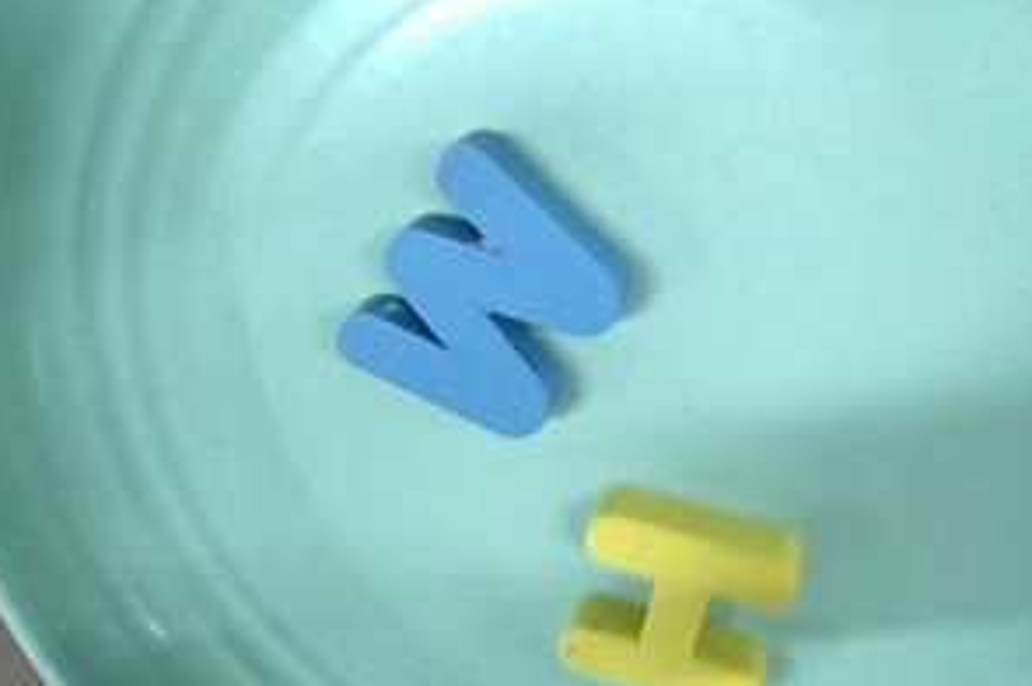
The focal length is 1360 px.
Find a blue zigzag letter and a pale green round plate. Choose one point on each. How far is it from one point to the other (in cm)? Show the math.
Blue zigzag letter: pixel (526, 267), depth ≈ 18.5 cm
Pale green round plate: pixel (970, 127), depth ≈ 17.6 cm
Difference across the image ≈ 6.1 cm
Depth difference = 18.5 - 17.6 = 0.9 cm
Distance = sqrt(difference across the image^2 + depth difference^2) = sqrt(6.1^2 + 0.9^2) = 6.2 cm
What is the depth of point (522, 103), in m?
0.184
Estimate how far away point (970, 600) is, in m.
0.201
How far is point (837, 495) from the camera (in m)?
0.199
